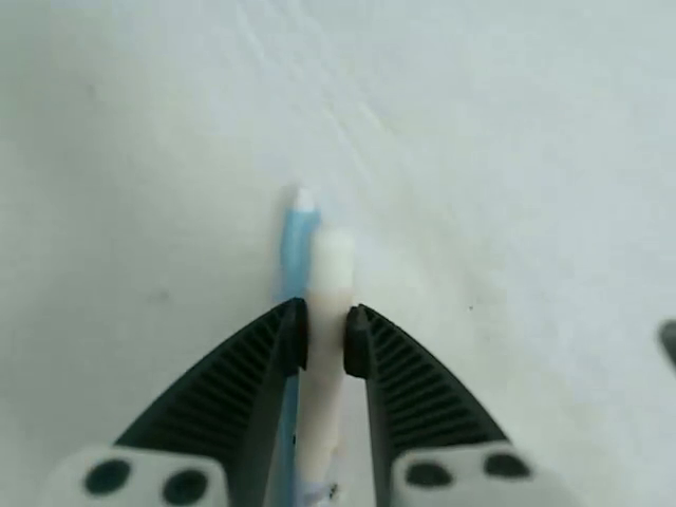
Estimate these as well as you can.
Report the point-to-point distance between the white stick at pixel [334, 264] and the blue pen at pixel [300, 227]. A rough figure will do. Roughly 2 cm.
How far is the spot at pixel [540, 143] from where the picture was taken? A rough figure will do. Roughly 14 cm.
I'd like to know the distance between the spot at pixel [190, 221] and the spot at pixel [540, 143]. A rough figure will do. Roughly 11 cm.
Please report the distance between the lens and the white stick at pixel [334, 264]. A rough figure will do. Roughly 14 cm.
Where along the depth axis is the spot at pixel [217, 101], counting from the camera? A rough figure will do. Roughly 14 cm.
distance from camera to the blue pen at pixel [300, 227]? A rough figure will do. Roughly 15 cm.
